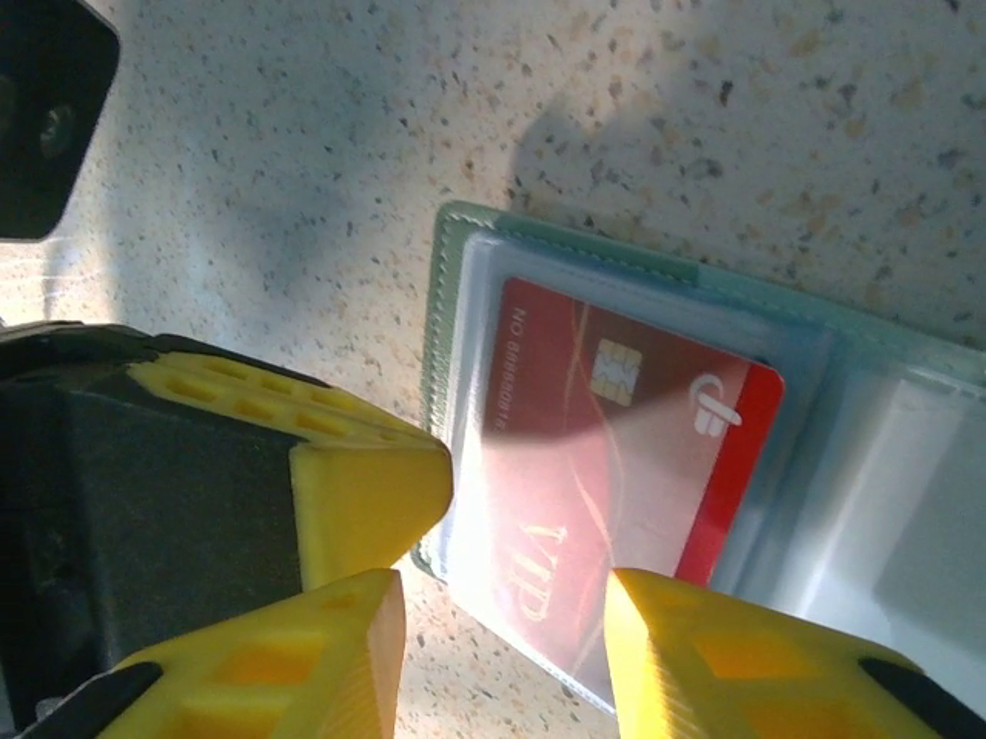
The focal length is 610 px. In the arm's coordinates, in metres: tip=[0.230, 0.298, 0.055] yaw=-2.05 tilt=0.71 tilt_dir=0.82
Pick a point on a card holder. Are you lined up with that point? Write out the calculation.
Card holder: at (854, 538)
Where the gripper would land, going straight down: (611, 515)
Offset right in the image ≈ 0.039 m
Offset up in the image ≈ 0.007 m (as if seen from straight overhead; perspective puts the point's pixel below the landing spot)
Image right, in the arm's axes = (cos(yaw), sin(yaw)) = (cos(-2.05), sin(-2.05)) = (-0.461, -0.887)
Image up, in the arm's axes = (-sin(yaw), cos(yaw)) = (0.887, -0.461)
Move = offset right × image right + offset up × image up = 0.039 × (-0.461, -0.887) + 0.007 × (0.887, -0.461) = (-0.012, -0.038) m
Goal = tip + move = (0.230, 0.298) + (-0.012, -0.038) = (0.218, 0.260) m
Distance to move = √((-0.012)² + (-0.038)²) = 0.040 m
Lined up (within 0.02 m)? 0.040 ≥ 0.02, so no
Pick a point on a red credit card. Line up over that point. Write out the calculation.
Red credit card: at (624, 427)
Where the gripper would land, going straight down: (611, 515)
Offset right in the image ≈ 0.001 m
Offset up in the image ≈ 0.019 m
Image right, in the arm's axes = (cos(yaw), sin(yaw)) = (cos(-2.05), sin(-2.05)) = (-0.461, -0.887)
Image up, in the arm's axes = (-sin(yaw), cos(yaw)) = (0.887, -0.461)
Move = offset right × image right + offset up × image up = 0.001 × (-0.461, -0.887) + 0.019 × (0.887, -0.461) = (0.016, -0.010) m
Goal = tip + move = (0.230, 0.298) + (0.016, -0.010) = (0.246, 0.288) m
Distance to move = √(0.016² + (-0.010)²) = 0.019 m
Lined up already (within 0.02 m)? 0.019 < 0.02, so yes
